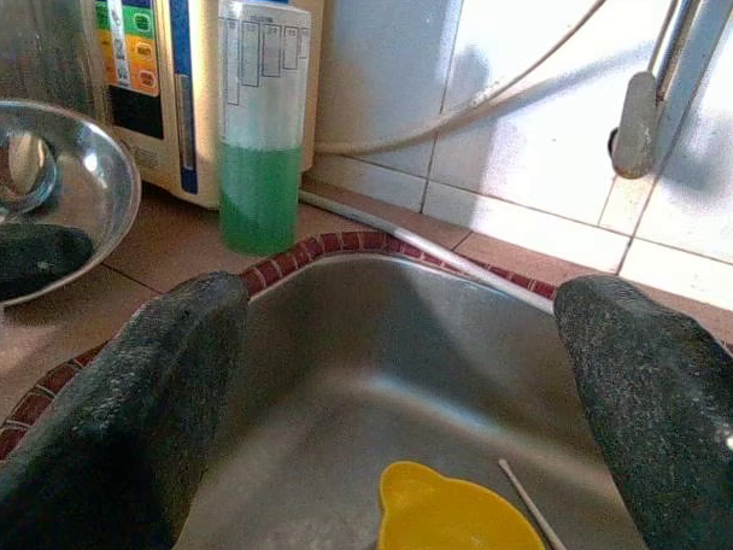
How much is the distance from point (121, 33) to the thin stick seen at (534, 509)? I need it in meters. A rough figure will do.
It comes to 0.48 m.
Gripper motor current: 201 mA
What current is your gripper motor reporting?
201 mA
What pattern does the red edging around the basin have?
It is made of small reddish tiles laid side by side with light lines between them, like little bricks.
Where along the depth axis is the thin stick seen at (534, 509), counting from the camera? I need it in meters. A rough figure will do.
About 0.37 m from the camera.
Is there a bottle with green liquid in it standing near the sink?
Yes, a clear bottle partly filled with green liquid stands behind the sink.
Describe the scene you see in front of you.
My two dark gripper fingers reach over a metal sink that holds a yellow plastic item and a thin white stick. Behind the sink are a bottle of green liquid, a cream-coloured appliance and a tiled wall with a pale hose or cable. A shiny metal bowl sits on the counter to the left.
